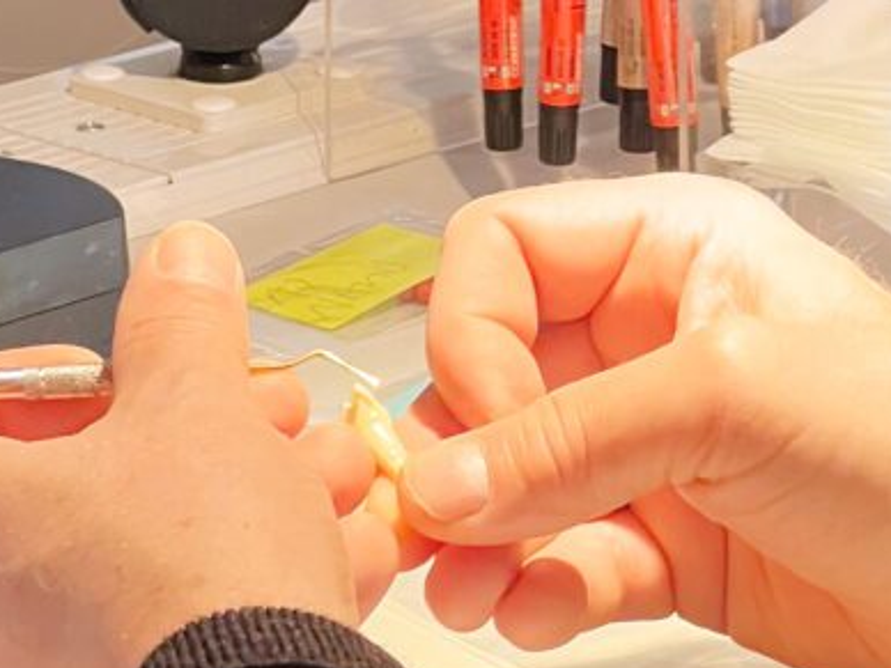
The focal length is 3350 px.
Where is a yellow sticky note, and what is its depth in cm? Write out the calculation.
Pixel: (347, 276)
Opposite edges: (249, 304), (439, 246)
Span in pixels = √((439 - 249)² + (304 - 246)²) = 199 px
True span ≈ 7.6 cm
Depth = focal length · true span / span in pixels = 3350 · 7.6 / 199 = 127.9 cm
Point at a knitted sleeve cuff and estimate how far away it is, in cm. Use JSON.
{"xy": [244, 659], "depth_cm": 78.1}
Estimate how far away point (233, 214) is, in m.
1.369
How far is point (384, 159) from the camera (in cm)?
142.8
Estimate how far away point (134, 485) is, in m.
0.843
